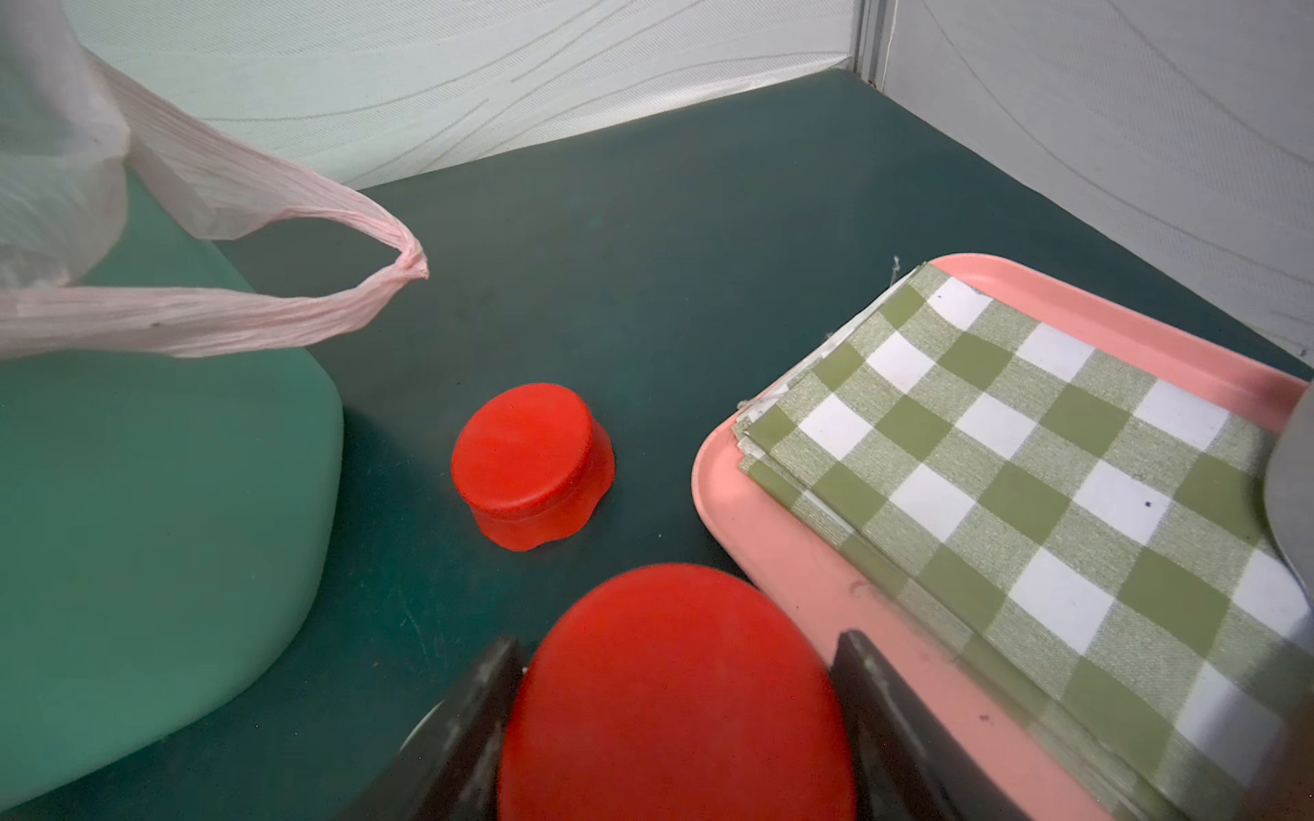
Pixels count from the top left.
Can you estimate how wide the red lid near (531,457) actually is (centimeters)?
Close to 6.3 cm.

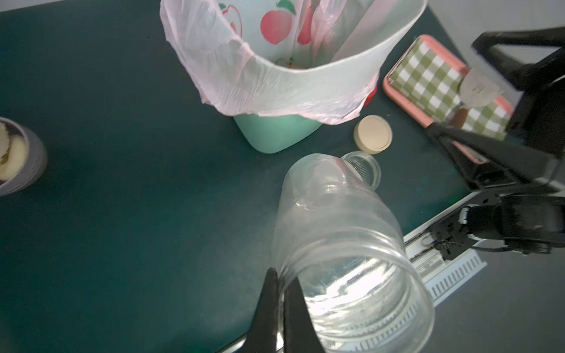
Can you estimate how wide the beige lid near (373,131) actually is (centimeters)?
Close to 8.5 cm.

